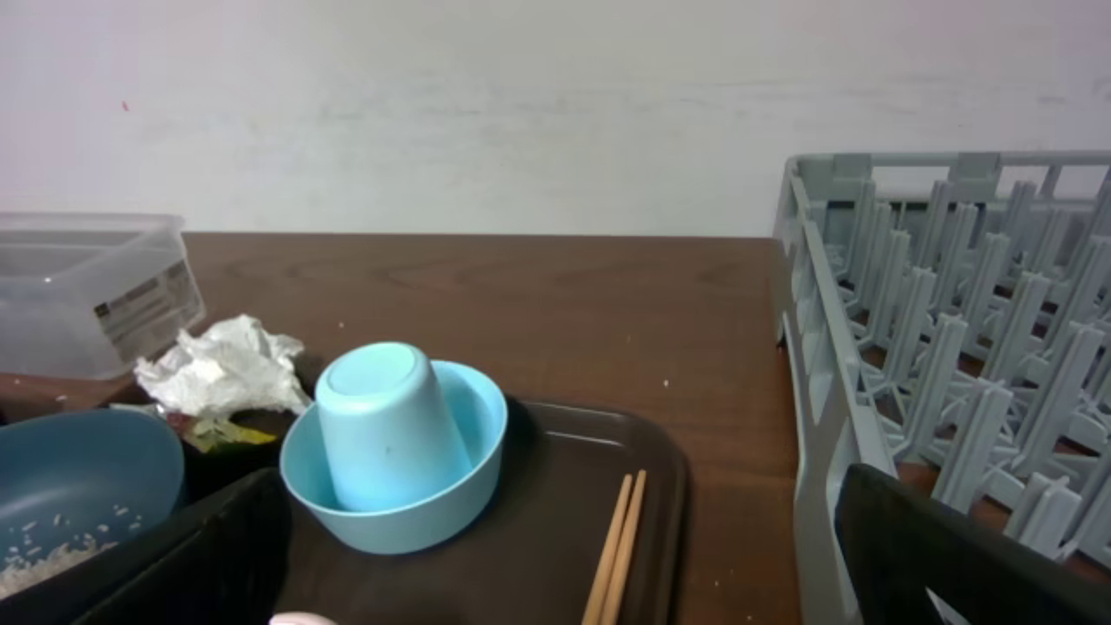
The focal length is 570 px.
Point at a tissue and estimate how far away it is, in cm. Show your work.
Location: (221, 374)
Opposite edges: (136, 373), (292, 363)
Span in the image = sqrt((292 - 136)**2 + (373 - 363)**2) = 156 px
True span ~ 10.7 cm
Depth = focal length * true span / span in the image = 570 * 10.7 / 156 = 39.1 cm
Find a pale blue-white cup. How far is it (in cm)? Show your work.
Location: (394, 450)
Opposite edges: (359, 348), (411, 503)
Span in the image = sqrt((411 - 359)**2 + (503 - 348)**2) = 163 px
True span ~ 8.2 cm
Depth = focal length * true span / span in the image = 570 * 8.2 / 163 = 28.7 cm
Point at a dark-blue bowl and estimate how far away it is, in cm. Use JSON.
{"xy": [91, 462], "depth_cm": 34.2}
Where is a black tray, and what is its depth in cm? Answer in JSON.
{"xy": [507, 573], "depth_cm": 27.4}
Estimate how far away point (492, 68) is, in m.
0.56
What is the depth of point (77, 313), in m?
0.42
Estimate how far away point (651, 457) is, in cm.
32.8
